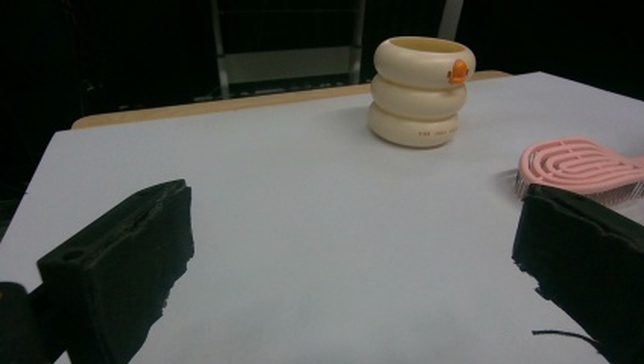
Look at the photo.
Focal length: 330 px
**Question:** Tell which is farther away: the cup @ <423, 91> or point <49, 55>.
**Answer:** Point <49, 55>.

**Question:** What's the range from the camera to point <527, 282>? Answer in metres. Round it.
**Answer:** Approx. 0.21 m.

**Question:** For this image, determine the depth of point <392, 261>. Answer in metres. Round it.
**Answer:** Approx. 0.22 m.

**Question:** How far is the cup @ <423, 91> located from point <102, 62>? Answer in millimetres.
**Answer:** Approx. 1659 mm.

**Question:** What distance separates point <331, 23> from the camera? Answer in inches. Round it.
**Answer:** Approx. 69 in.

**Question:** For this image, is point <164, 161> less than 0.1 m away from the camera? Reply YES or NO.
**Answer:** NO.

